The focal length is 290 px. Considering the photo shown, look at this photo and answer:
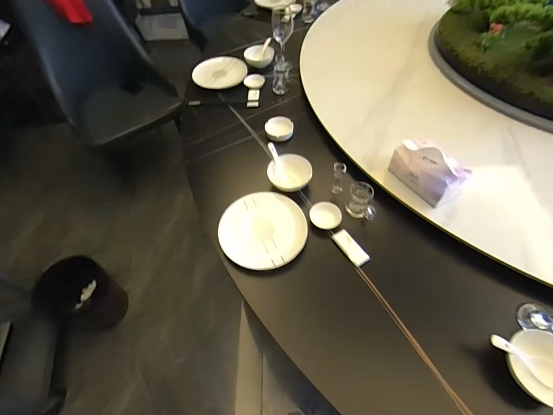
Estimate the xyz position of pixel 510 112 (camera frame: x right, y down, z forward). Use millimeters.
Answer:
(684, -276, 840)

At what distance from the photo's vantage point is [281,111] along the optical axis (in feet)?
3.150

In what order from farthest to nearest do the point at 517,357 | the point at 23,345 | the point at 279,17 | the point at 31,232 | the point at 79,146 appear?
the point at 31,232 → the point at 79,146 → the point at 23,345 → the point at 279,17 → the point at 517,357

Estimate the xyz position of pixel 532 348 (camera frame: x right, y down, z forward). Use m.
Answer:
(0.461, 0.255, 0.519)

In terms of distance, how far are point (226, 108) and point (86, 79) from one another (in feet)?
3.268

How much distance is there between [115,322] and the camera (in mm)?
1314

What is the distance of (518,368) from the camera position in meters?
0.479

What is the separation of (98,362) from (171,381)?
323 millimetres

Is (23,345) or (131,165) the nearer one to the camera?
(23,345)

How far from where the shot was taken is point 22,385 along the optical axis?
3.568 ft

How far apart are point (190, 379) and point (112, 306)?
19.59 inches

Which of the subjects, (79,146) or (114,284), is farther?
(79,146)

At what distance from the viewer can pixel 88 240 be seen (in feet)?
5.092

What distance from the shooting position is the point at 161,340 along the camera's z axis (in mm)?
1298

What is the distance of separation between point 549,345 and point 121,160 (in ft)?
6.177

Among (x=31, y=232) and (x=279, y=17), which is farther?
(x=31, y=232)

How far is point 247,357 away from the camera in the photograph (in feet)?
4.044

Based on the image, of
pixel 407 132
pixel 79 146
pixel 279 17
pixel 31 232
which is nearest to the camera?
pixel 407 132

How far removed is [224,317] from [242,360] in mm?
198

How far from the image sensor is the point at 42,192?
1.844m

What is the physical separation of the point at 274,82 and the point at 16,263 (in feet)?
5.560

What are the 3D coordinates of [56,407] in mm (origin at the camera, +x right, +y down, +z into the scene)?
(-864, 785, 1129)

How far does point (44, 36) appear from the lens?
1.319 m
